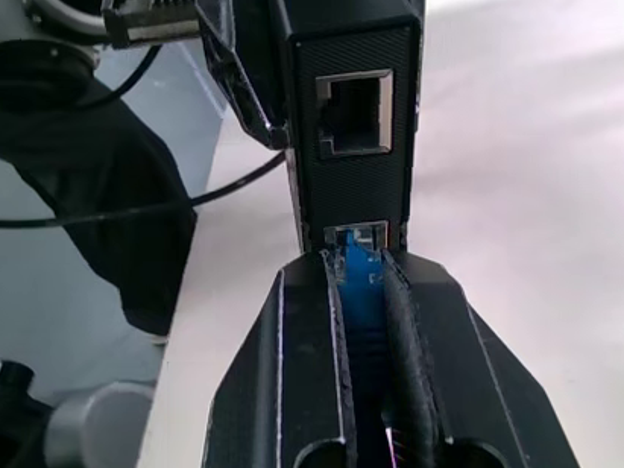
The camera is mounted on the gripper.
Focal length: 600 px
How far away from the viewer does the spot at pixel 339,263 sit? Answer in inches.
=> Somewhere near 3.6 inches.
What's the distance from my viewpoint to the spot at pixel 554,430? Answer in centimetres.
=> It's roughly 6.2 centimetres from the lens.
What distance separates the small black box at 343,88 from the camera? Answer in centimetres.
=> 9.1 centimetres from the camera.
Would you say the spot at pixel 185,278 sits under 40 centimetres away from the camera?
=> Yes
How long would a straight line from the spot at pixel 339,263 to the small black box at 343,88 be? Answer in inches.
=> My estimate is 1.0 inches.
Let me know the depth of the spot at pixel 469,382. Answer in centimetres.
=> 6.4 centimetres.
